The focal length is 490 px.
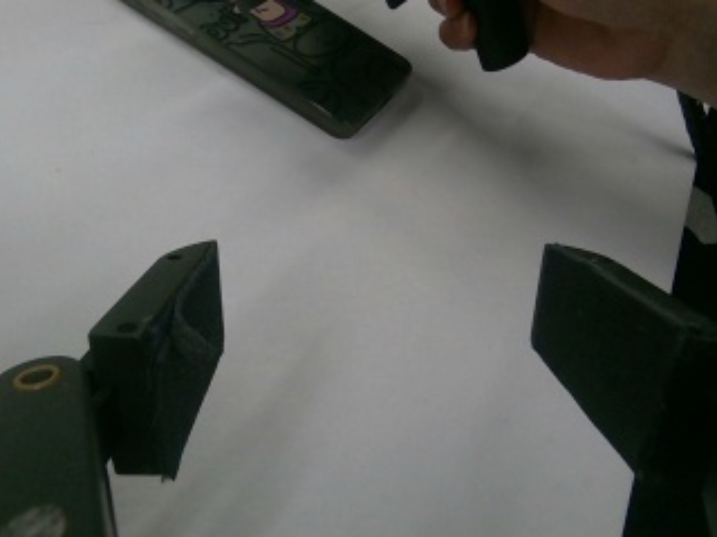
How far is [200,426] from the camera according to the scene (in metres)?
0.151

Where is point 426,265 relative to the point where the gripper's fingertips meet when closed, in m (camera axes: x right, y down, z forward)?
(0.027, -0.003, 0.106)

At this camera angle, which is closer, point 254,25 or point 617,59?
point 617,59

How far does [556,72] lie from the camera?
34.5cm

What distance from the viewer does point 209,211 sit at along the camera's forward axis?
0.196 meters

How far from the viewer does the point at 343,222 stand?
215 mm

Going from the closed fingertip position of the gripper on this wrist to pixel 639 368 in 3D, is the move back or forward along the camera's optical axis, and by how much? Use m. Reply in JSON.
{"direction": "back", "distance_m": 0.034}

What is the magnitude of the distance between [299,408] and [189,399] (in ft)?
0.283

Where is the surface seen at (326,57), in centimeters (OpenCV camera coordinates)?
(-1.8, -11.3, 25.8)

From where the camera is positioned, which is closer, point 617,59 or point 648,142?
point 617,59

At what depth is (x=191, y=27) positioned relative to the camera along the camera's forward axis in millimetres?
238

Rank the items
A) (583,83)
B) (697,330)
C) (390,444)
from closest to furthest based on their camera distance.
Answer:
1. (697,330)
2. (390,444)
3. (583,83)

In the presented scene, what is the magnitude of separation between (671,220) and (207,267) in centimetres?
29.1

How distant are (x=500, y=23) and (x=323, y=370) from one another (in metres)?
0.188

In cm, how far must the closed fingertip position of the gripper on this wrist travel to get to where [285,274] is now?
8.6

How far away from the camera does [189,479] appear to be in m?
0.142

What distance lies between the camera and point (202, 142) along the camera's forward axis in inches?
8.45

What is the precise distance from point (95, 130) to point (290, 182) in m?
0.085

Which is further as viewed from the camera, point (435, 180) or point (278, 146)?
point (435, 180)

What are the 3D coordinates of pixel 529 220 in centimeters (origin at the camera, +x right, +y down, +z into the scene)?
(8.7, -2.5, 25.4)

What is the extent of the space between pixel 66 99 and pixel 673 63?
0.274 meters

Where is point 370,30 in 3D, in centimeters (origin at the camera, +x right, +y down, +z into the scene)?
(0.7, -15.0, 30.6)

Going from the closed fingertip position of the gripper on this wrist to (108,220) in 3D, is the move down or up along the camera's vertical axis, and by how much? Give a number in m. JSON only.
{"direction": "up", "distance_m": 0.020}

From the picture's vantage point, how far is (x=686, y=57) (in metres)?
0.227

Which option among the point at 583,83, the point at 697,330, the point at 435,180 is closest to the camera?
the point at 697,330

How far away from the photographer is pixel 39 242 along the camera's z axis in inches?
6.53

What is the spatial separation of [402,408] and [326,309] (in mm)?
46
